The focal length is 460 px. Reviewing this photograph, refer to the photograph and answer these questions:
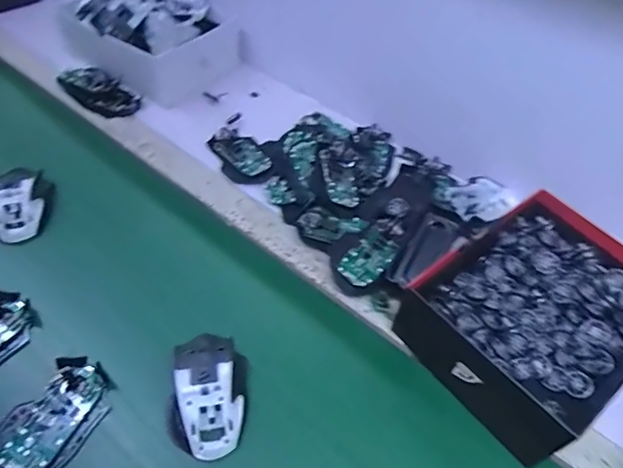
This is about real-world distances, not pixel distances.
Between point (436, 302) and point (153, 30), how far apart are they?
60.4cm

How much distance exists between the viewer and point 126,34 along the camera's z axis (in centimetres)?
74.8

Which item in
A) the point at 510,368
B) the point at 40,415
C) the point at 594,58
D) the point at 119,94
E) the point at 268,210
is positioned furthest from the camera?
the point at 594,58

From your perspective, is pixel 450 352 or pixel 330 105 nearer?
pixel 450 352

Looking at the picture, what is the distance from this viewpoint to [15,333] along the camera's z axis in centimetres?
47.9

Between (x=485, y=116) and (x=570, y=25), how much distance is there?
0.233 meters

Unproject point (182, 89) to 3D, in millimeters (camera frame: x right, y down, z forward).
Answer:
(-221, -247, 793)

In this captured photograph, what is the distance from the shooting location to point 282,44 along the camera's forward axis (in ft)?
2.879

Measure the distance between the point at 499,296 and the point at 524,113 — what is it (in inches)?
26.08

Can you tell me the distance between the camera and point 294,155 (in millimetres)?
631

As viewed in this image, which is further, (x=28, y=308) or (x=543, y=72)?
(x=543, y=72)

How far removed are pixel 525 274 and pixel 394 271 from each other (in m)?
0.153

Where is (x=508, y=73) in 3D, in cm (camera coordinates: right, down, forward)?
(42.3, -34.4, 99.7)

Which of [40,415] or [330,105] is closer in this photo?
[40,415]

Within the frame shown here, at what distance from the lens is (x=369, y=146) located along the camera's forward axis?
70.7cm

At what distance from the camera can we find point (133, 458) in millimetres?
440

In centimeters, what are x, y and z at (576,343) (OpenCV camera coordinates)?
(28.9, 11.9, 50.5)

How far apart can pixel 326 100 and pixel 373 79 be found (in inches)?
4.20

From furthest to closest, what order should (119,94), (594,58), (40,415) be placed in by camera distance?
(594,58)
(119,94)
(40,415)

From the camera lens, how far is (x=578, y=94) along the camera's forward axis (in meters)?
0.991

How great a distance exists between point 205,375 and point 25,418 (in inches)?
6.49

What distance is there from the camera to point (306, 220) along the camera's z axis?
56.8cm

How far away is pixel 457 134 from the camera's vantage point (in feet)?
3.541
